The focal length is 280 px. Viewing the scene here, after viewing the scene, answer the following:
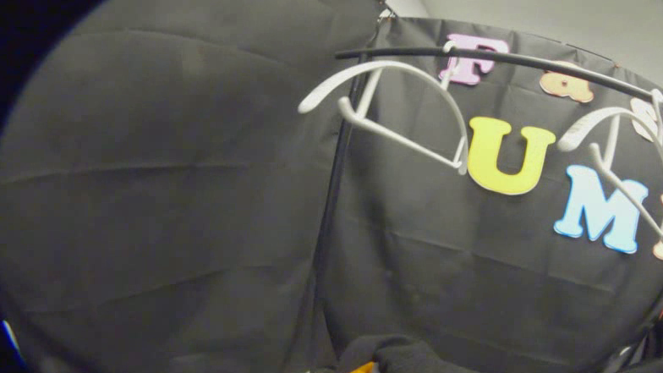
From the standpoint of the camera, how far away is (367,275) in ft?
3.078

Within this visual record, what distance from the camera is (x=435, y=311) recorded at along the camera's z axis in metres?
0.775

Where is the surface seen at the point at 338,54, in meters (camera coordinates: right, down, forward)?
(0.000, -0.269, 0.431)

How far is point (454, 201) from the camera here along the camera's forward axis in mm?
816

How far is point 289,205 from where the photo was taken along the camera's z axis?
2.983 feet

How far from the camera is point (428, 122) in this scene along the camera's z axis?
40.19 inches

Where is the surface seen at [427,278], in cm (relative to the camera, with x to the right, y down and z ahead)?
(31.9, 35.1, 81.7)

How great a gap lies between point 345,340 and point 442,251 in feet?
1.965

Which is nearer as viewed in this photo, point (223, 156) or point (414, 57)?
point (223, 156)

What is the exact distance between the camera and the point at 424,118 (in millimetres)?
1030

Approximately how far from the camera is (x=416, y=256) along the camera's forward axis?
85.6cm

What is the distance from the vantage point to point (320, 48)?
3.038 feet

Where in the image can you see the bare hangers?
(399,108)

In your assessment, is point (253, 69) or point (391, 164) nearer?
point (253, 69)

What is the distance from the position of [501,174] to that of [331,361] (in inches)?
45.32

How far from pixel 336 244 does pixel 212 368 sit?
0.722 metres

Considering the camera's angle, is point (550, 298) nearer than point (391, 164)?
Yes

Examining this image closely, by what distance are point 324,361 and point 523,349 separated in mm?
850
